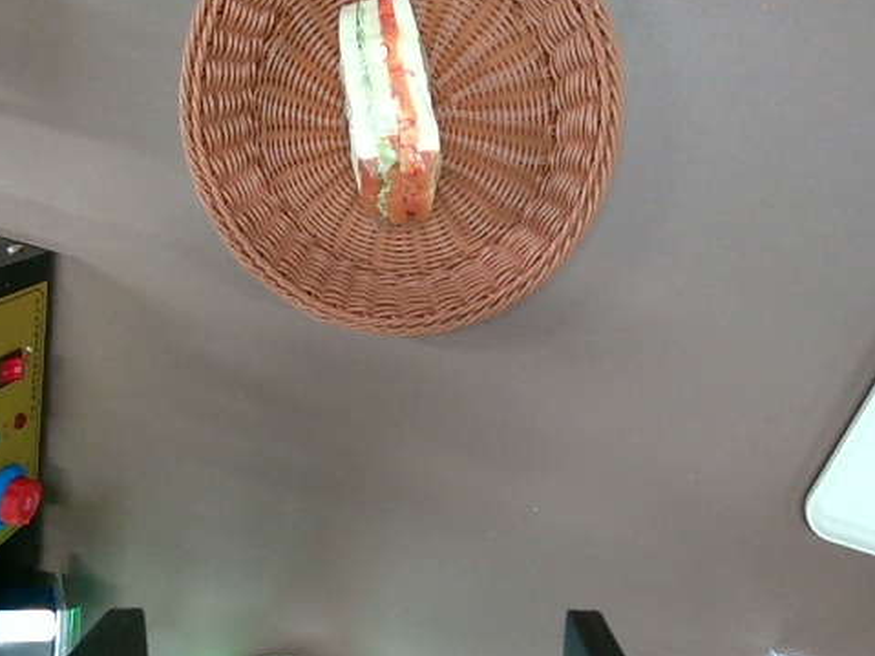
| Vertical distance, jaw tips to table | 0.420 m. |
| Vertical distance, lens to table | 0.550 m. |
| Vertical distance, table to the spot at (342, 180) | 0.016 m. |
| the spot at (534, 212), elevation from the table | 0.022 m. |
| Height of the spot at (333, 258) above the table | 0.016 m. |
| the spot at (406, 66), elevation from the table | 0.084 m. |
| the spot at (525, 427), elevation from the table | 0.000 m. |
